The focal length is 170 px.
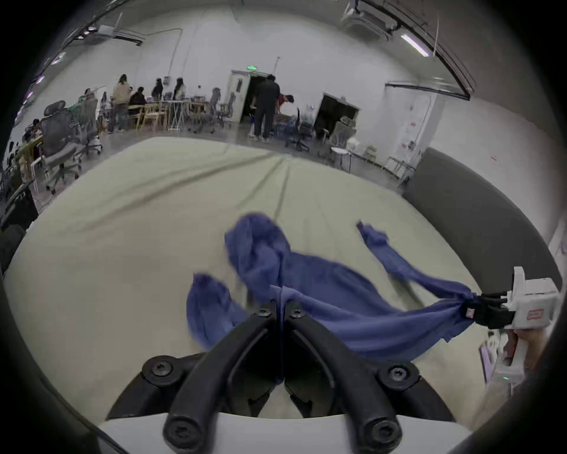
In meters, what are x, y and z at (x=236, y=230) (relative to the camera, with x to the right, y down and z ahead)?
(-0.092, 0.005, 0.320)

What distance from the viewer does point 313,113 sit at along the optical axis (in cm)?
537.2

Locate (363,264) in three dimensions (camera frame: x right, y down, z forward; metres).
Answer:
(0.192, 0.088, 0.372)

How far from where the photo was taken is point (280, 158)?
2.864 feet

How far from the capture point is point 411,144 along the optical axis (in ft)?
16.941

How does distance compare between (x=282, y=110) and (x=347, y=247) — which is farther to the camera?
(x=282, y=110)

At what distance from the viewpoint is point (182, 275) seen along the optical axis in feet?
0.763

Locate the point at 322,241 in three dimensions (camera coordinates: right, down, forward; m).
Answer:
(0.095, 0.032, 0.397)

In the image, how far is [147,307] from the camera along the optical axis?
171 millimetres

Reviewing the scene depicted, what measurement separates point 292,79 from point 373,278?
679.8 centimetres

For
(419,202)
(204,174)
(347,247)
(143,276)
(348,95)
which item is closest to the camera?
(143,276)

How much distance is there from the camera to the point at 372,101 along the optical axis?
16.090ft

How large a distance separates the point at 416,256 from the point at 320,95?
6738 mm

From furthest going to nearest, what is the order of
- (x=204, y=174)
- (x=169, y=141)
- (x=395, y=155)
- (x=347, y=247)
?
(x=395, y=155) > (x=169, y=141) > (x=204, y=174) > (x=347, y=247)

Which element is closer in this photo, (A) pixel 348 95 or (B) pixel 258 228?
(B) pixel 258 228

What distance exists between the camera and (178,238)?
0.284 meters

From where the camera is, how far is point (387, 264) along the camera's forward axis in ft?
1.262

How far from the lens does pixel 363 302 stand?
0.897 feet

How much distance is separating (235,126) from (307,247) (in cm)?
583.2

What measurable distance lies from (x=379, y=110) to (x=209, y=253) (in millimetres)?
8034

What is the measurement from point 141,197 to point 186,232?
20.1cm

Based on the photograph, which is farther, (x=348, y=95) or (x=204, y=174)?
(x=348, y=95)

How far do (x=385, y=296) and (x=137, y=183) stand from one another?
2.382ft
